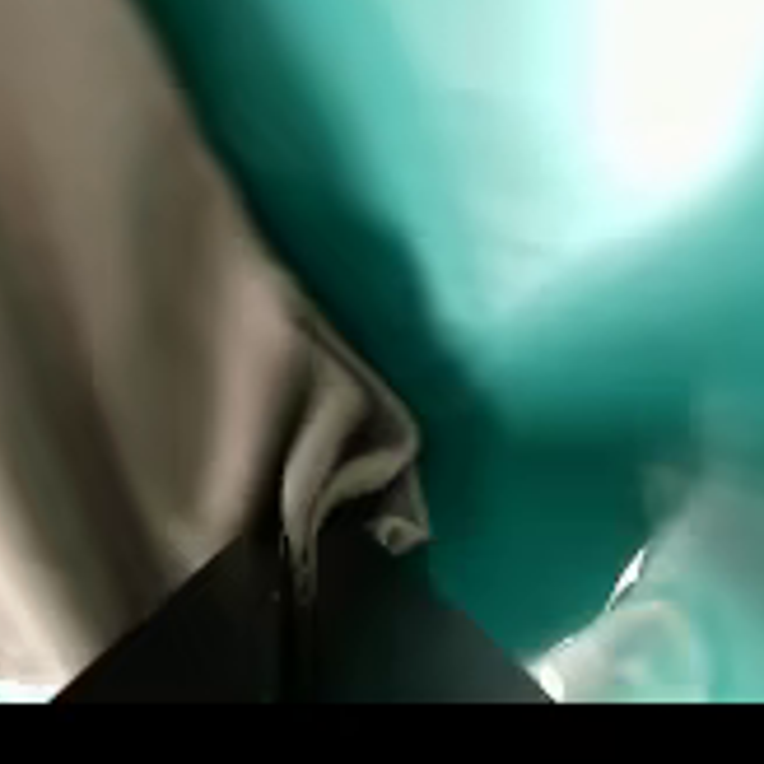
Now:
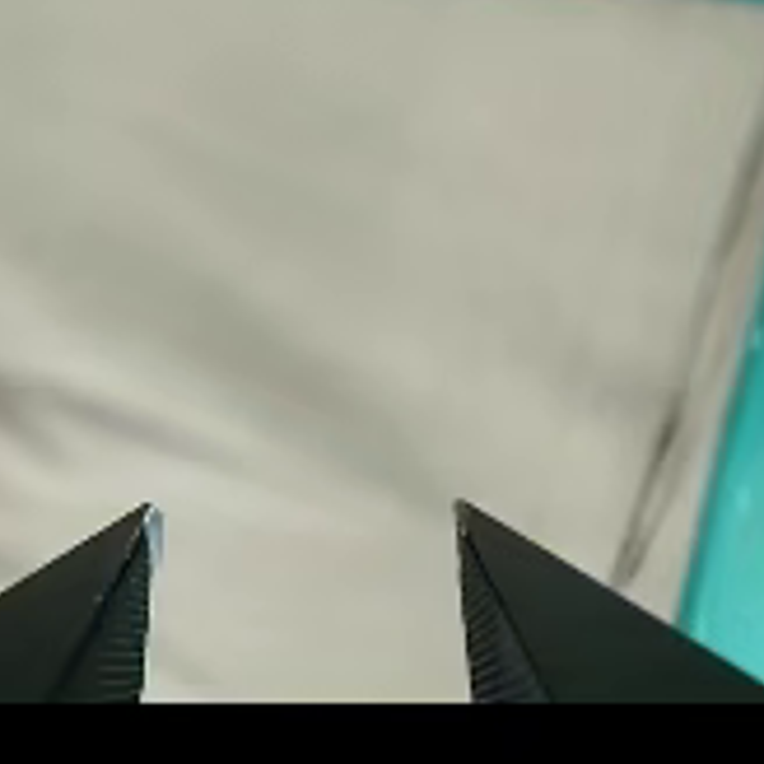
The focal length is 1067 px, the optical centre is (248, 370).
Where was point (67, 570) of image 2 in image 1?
on the gripper
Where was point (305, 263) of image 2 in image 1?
out of view
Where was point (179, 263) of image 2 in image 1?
out of view
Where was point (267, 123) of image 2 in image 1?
out of view
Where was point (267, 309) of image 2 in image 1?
out of view
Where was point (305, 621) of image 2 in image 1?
out of view
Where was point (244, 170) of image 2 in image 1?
out of view
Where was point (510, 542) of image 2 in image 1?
on the gripper
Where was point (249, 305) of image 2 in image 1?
out of view
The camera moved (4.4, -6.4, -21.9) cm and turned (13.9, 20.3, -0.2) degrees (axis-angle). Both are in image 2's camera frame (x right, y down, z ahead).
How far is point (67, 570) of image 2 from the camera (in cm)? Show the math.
Match in image 1: it moves with the camera, so can't triangulate
Estimated depth ≈ 16.7 cm
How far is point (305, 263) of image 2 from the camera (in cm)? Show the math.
Match in image 1: out of view, so can't triangulate
Estimated depth ≈ 29.7 cm
